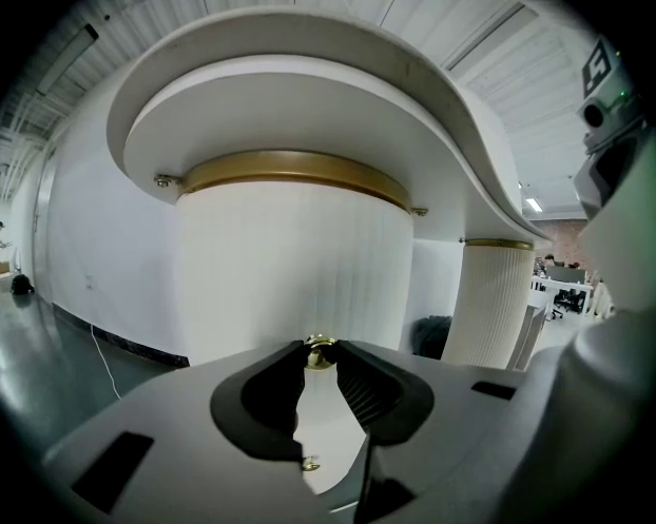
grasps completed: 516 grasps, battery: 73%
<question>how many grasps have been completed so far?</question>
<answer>516 grasps have been completed.</answer>
<question>Find the distance between the small gold knob @ (317, 355) and the camera. Use centimeters. Number only.</question>
<answer>10.0</answer>
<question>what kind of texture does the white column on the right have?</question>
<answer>vertical ribbing</answer>
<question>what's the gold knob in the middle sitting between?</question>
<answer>it's between the tips of the gripper's two black fingers.</answer>
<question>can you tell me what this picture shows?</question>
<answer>a wide-angle view past a gripper's black fingers at a white curvy piece of furniture with ribbed rounded parts and gold trim, in a bright room with a shiny floor.</answer>
